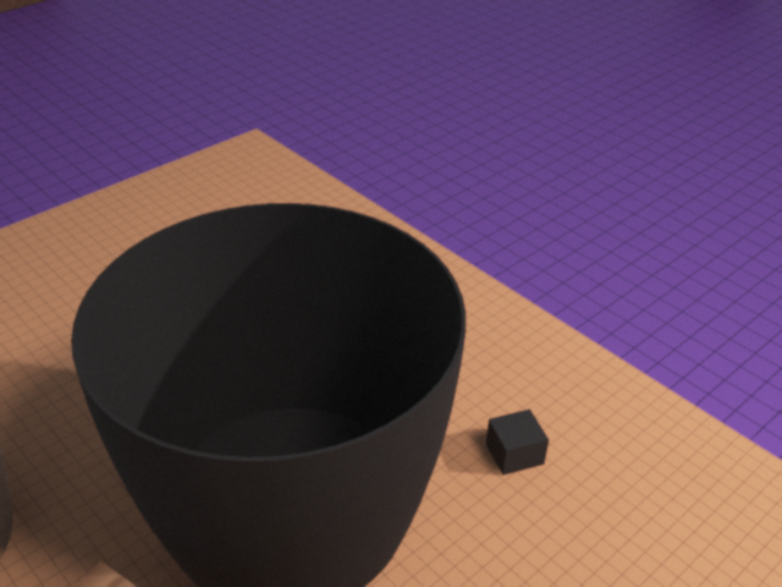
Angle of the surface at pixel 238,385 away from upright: 13 deg
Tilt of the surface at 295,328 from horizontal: 80 deg
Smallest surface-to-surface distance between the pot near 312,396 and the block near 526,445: 0.050 m
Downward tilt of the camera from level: 39 deg
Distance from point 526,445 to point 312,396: 0.132 m
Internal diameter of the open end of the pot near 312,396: 0.175 m
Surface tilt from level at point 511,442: 1 deg
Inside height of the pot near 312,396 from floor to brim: 0.137 m
